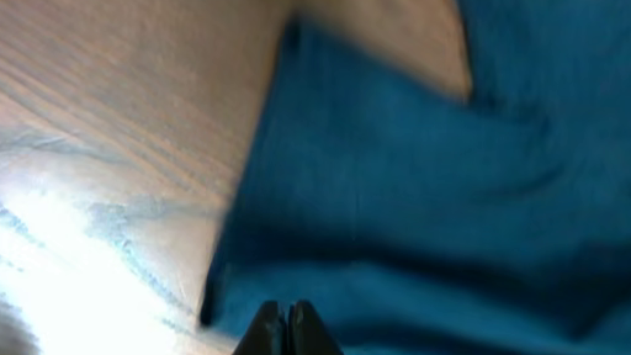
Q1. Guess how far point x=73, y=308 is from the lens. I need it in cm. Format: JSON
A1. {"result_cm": 23.4}

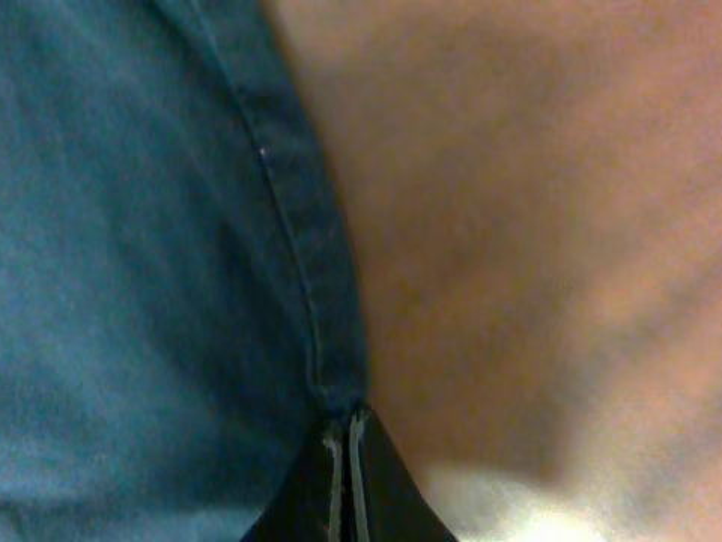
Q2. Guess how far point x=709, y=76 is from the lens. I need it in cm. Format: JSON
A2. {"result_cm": 8.7}

